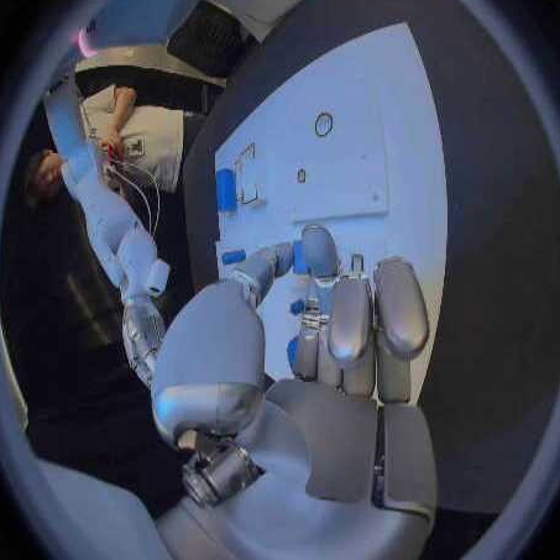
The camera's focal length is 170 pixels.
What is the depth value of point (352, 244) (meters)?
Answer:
About 0.145 m
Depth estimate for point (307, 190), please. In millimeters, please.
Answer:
About 166 mm
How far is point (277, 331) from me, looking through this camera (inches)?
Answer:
About 9.9 in
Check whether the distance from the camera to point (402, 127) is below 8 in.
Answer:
Yes
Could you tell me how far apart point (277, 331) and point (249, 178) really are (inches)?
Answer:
About 7.2 in
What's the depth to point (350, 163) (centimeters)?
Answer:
About 12.7 cm
